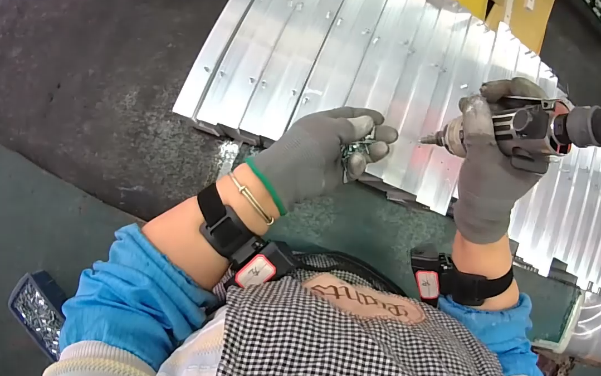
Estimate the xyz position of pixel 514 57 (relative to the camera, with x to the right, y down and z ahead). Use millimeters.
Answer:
(319, -206, 419)

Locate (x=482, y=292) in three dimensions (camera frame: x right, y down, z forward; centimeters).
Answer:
(17.9, 10.2, 29.2)

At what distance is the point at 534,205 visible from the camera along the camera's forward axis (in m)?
1.460

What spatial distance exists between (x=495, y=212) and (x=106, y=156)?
1.626ft

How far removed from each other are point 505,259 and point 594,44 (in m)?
0.745

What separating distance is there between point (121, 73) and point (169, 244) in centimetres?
31.9

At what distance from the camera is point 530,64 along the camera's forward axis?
424 millimetres

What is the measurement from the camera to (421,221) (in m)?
0.519

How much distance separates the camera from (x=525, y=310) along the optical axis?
0.916 ft

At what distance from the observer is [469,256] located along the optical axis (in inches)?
11.32

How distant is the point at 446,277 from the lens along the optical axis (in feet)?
1.069

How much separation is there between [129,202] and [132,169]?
4.8 cm

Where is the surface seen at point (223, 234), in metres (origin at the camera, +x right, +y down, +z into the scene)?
(-0.067, 0.040, 0.293)

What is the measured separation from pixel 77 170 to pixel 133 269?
0.285 m

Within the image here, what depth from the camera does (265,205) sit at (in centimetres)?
31.1

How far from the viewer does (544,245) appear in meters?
1.499

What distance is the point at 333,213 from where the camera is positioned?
1.619 ft

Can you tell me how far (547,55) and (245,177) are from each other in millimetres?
676
